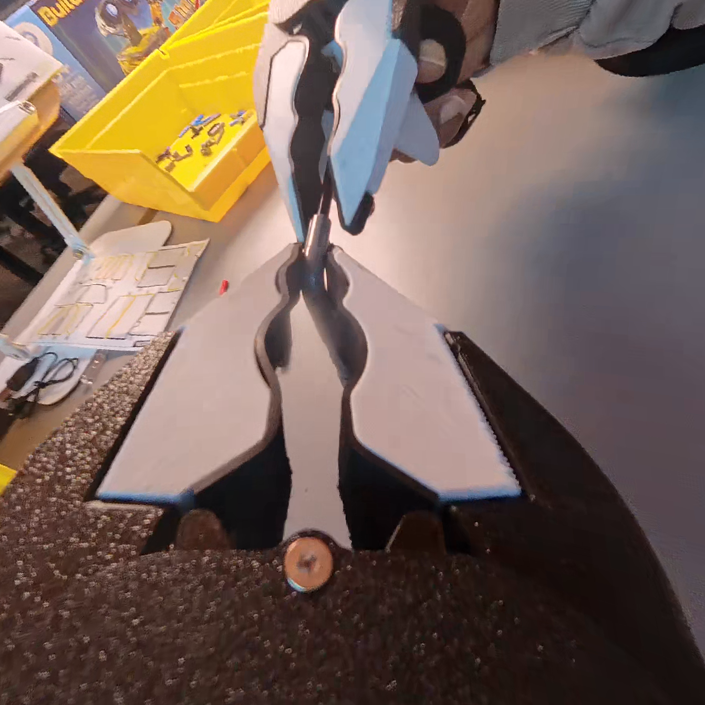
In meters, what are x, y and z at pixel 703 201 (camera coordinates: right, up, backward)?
(0.174, 0.077, -0.218)

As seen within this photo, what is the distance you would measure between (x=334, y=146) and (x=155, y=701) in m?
0.138

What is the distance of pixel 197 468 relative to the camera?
6.9 centimetres

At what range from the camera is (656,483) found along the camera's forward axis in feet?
0.576

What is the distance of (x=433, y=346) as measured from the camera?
95 mm

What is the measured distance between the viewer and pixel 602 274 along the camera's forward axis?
0.221 m

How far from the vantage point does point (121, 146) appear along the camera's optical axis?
535 millimetres

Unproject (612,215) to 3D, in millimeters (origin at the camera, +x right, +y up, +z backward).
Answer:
(140, 77, -235)

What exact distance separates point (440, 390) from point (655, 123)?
275 mm

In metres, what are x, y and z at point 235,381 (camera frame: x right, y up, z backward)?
(-0.024, -0.005, -0.083)

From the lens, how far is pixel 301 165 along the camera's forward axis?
15.2 cm

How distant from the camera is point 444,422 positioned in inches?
3.12

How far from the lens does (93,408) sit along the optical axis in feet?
0.249

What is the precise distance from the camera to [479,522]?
66 millimetres

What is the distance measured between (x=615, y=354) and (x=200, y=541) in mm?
200
